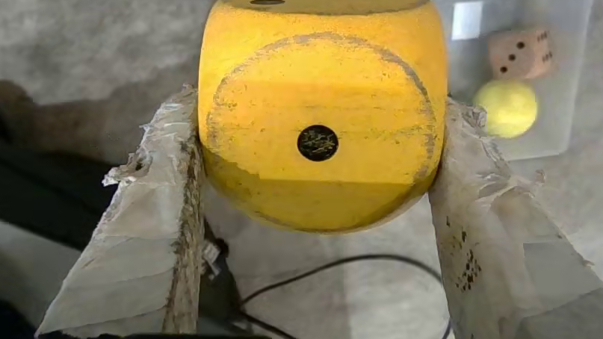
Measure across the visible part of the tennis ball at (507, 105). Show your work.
Actual span ≈ 6.9 cm
Endpoints: (496, 80), (521, 135)
Span in the image = √((521 - 496)² + (135 - 80)²) = 60 px
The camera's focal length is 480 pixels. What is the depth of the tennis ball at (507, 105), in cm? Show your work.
Depth = focal length × actual span / span in the image = 480 × 6.9 / 60 = 55.2 cm
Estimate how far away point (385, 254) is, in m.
0.662
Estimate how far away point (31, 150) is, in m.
0.579
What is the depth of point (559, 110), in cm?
57.1
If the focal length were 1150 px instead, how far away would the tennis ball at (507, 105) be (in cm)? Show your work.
Depth = focal length × actual span / span in the image = 1150 × 6.9 / 60 = 132.2 cm
